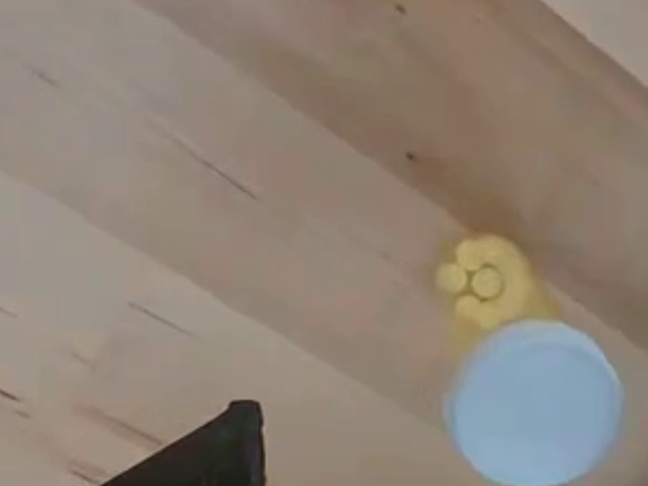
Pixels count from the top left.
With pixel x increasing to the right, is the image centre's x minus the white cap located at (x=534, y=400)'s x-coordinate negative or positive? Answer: negative
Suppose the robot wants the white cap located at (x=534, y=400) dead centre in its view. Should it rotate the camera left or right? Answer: right
